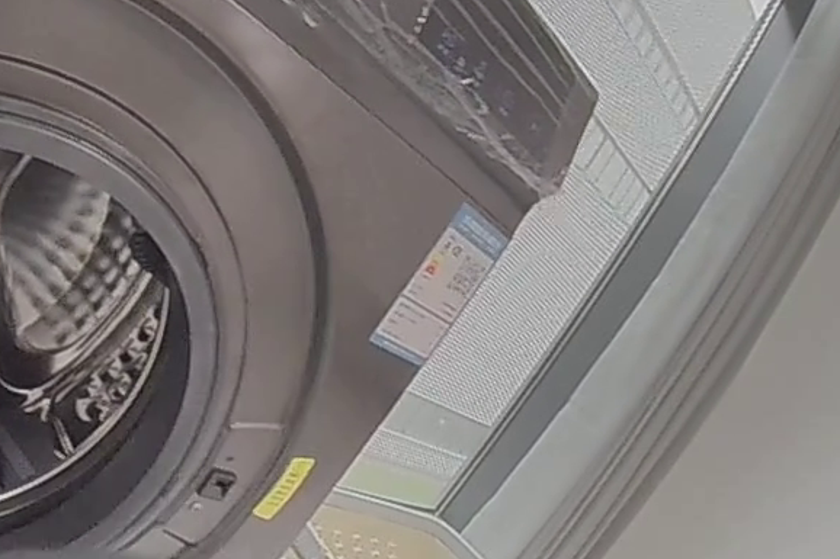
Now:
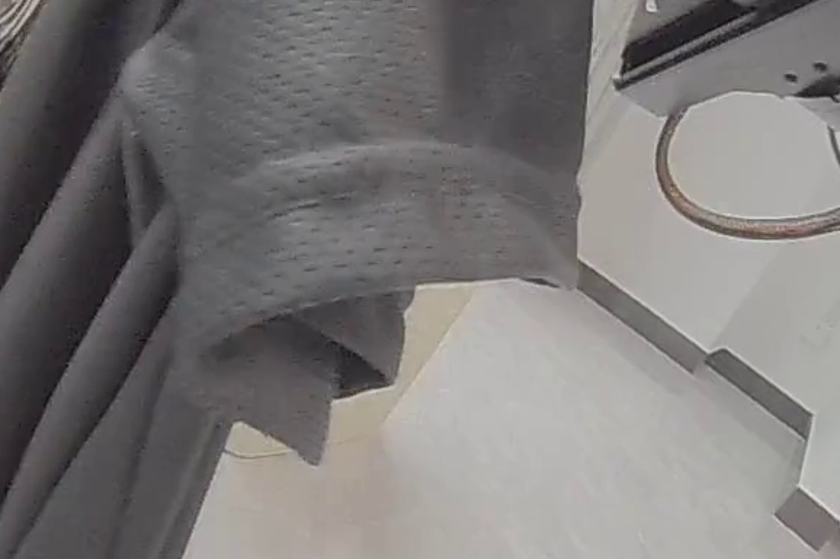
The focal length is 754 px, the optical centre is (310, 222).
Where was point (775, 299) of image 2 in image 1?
out of view
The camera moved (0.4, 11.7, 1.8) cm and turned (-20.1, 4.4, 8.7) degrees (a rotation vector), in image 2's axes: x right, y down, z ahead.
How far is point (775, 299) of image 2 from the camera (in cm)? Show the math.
In image 1: out of view, so can't triangulate
Depth by eye ≈ 233.9 cm
